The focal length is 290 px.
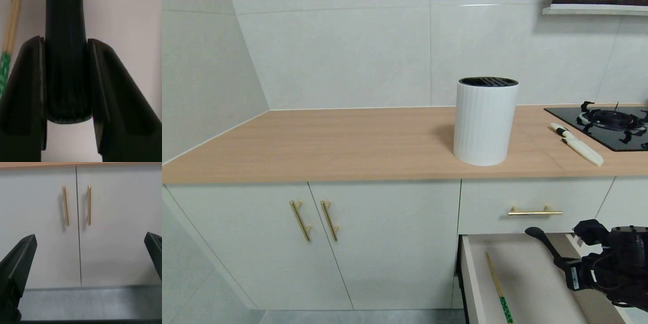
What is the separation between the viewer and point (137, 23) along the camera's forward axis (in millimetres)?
419

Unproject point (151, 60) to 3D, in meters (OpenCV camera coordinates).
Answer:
(0.097, -0.029, 0.413)

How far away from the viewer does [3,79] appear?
0.373 meters

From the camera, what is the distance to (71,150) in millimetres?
379

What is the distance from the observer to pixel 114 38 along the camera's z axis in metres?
0.412

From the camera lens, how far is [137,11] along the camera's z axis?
42.1 centimetres

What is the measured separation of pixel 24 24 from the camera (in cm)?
40.1

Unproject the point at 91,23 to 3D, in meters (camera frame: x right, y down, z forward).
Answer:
(0.014, -0.083, 0.410)

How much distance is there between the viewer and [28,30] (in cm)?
40.1

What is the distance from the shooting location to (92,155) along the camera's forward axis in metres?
0.380

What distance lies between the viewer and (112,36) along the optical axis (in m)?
0.412
